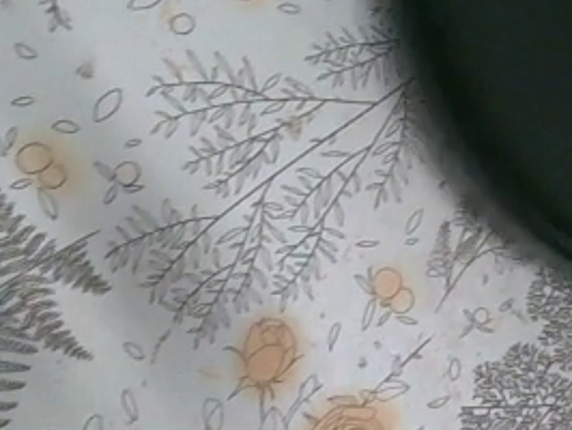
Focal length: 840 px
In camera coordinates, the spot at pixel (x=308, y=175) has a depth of 26cm.
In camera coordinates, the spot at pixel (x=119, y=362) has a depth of 23cm.
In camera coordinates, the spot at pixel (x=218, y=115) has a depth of 25cm.
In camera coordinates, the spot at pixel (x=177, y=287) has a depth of 24cm.
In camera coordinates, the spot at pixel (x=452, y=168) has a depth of 27cm.
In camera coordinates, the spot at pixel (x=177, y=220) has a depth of 24cm.
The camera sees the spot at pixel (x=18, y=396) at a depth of 22cm.
